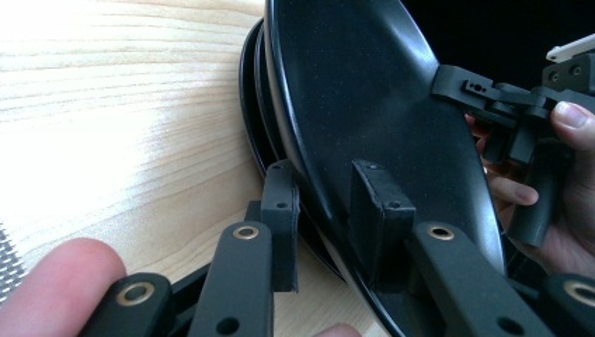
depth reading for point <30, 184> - 4.0 in.
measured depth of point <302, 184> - 3.6 in.
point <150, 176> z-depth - 5.1 in.
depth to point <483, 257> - 2.5 in.
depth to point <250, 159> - 6.6 in.
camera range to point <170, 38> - 6.5 in.
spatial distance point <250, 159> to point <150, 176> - 2.1 in.
